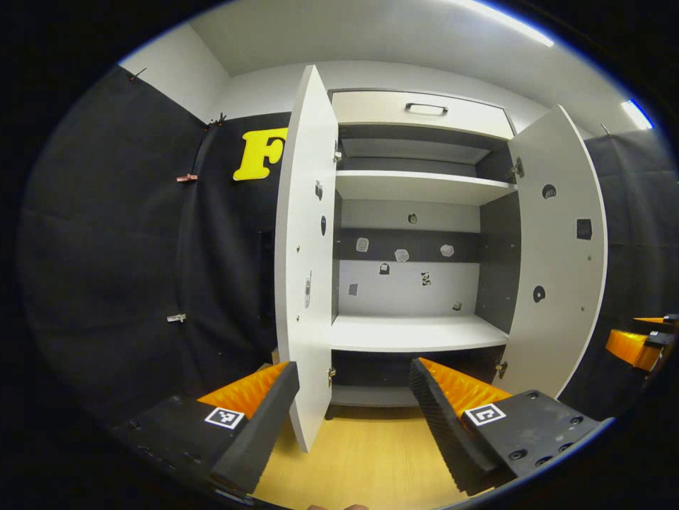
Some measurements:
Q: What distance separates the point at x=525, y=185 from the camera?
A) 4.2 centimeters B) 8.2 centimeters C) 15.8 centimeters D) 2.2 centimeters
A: B
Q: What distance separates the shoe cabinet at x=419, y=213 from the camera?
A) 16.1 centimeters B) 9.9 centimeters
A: A
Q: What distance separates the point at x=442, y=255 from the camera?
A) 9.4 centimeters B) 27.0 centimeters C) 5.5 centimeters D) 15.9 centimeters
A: D
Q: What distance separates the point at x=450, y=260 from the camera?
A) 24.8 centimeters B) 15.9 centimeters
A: B
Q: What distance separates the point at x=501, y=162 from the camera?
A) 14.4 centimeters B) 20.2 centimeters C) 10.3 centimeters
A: C
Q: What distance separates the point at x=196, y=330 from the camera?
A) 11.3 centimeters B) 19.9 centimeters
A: B
